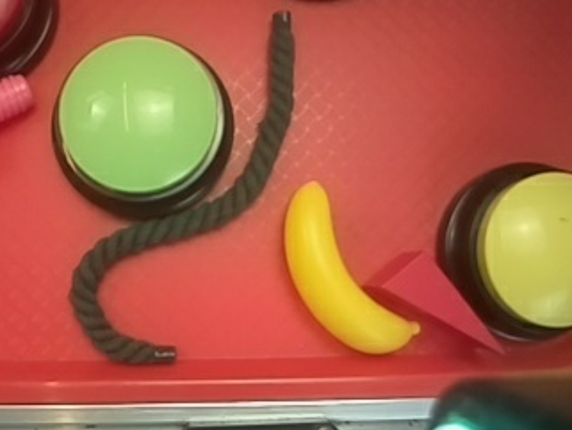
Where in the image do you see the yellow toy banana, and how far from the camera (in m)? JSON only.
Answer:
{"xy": [343, 273], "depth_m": 0.273}

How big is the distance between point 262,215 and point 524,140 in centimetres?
14.0

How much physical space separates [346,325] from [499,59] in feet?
0.524

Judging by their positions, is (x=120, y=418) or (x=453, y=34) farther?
(x=453, y=34)

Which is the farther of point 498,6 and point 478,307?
point 498,6

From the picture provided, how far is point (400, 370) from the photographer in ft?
0.926

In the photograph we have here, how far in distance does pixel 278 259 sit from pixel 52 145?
0.125 metres

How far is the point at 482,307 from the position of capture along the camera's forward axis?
0.279m

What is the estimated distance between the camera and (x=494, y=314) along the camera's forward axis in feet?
0.910

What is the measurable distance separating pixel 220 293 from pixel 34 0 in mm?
164

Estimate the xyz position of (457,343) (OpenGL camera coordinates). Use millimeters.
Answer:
(84, -62, -293)

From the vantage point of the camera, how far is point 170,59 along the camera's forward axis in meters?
0.260

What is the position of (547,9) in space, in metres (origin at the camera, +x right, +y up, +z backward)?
(0.137, 0.107, -0.325)

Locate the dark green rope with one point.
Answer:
[202, 213]

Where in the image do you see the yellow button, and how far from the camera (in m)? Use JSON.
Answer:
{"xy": [551, 252], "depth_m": 0.268}

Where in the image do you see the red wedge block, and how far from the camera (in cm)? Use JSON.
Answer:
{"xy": [428, 295], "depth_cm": 27.6}

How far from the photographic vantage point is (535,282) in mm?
267

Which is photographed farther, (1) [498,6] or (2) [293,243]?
(1) [498,6]

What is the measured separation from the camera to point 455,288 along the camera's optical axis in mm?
281

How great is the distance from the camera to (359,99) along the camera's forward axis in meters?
0.303

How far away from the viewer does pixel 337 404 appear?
278mm
